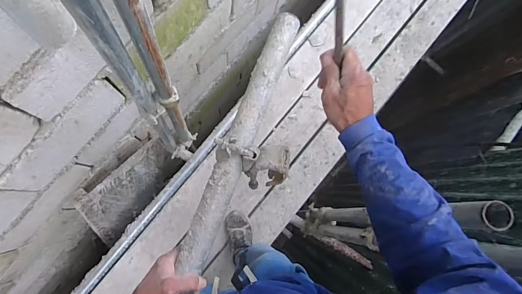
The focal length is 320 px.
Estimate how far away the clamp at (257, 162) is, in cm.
53.6
